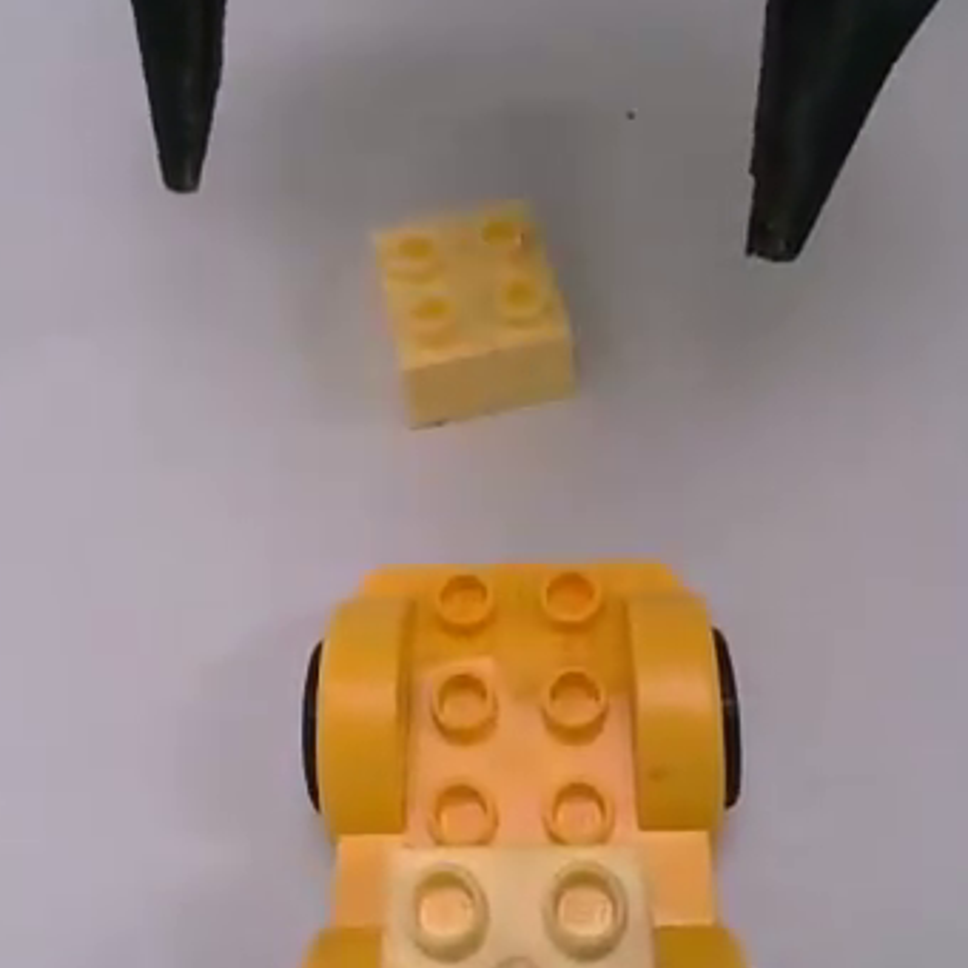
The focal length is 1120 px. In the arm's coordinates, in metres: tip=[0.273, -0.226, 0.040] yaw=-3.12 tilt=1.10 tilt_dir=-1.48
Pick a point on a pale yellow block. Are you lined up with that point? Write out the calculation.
Pale yellow block: pixel (516, 952)
Spot straight below the gripper: (530, 941)
Offset right in the image ≈ -0.001 m
Offset up in the image ≈ 0.000 m
Image right, in the arm's axes = (cos(yaw), sin(yaw)) = (cos(-3.12), sin(-3.12)) = (-1.000, -0.022)
Image up, in the arm's axes = (-sin(yaw), cos(yaw)) = (0.022, -1.000)
Move = offset right · image right + offset up · image up = -0.001 · (-1.000, -0.022) + 0.000 · (0.022, -1.000) = (0.001, 0.000) m
Goal = tip + move = (0.273, -0.226) + (0.001, 0.000) = (0.274, -0.226) m
Length of the move = √(0.001² + 0.000²) = 0.001 m
Lined up (within 0.02 m)? 0.001 < 0.02, so yes
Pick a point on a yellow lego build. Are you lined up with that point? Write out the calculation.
Yellow lego build: pixel (476, 320)
Spot straight below the gripper: (530, 941)
Offset right in the image ≈ -0.008 m
Offset up in the image ≈ 0.111 m
Image right, in the arm's axes = (cos(yaw), sin(yaw)) = (cos(-3.12), sin(-3.12)) = (-1.000, -0.022)
Image up, in the arm's axes = (-sin(yaw), cos(yaw)) = (0.022, -1.000)
Move = offset right · image right + offset up · image up = -0.008 · (-1.000, -0.022) + 0.111 · (0.022, -1.000) = (0.010, -0.111) m
Goal = tip + move = (0.273, -0.226) + (0.010, -0.111) = (0.283, -0.337) m
Length of the move = √(0.010² + (-0.111)²) = 0.111 m
Lined up (within 0.02 m)? 0.111 ≥ 0.02, so no
